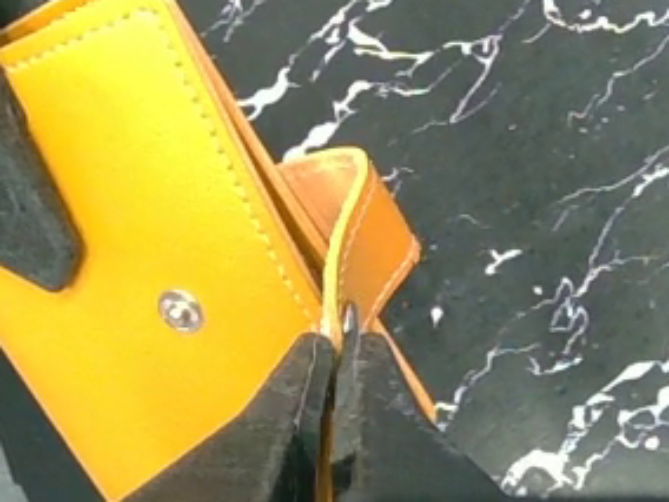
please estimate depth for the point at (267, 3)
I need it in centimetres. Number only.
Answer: 47.7
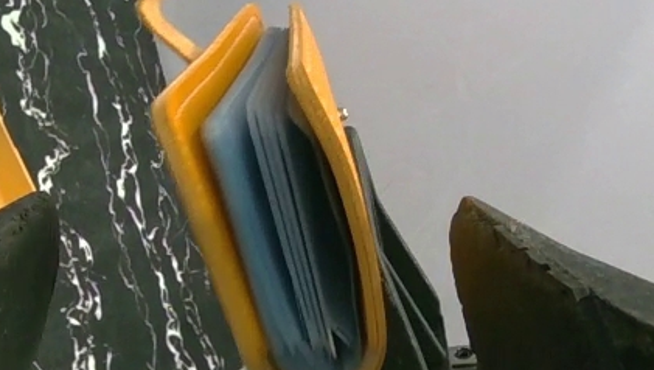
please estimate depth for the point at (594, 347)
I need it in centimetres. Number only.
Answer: 8.9
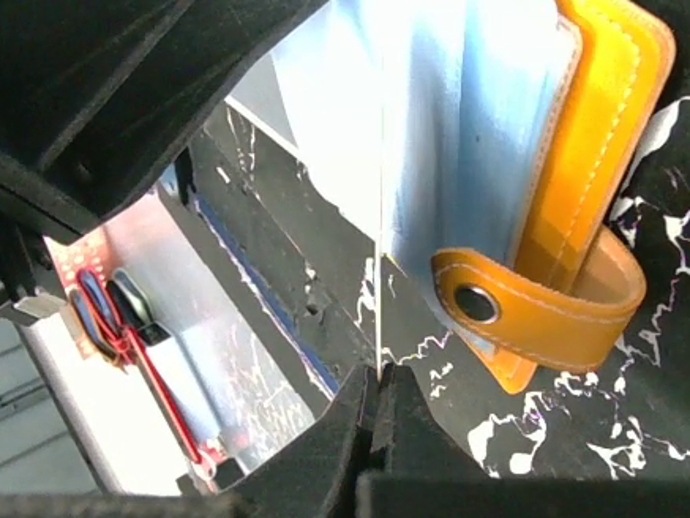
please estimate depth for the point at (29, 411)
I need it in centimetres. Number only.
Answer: 229.7
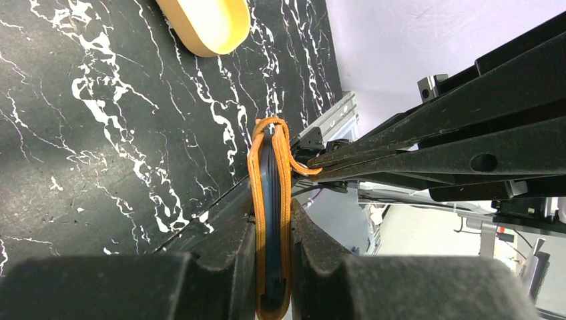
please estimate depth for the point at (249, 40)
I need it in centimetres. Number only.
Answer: 46.0
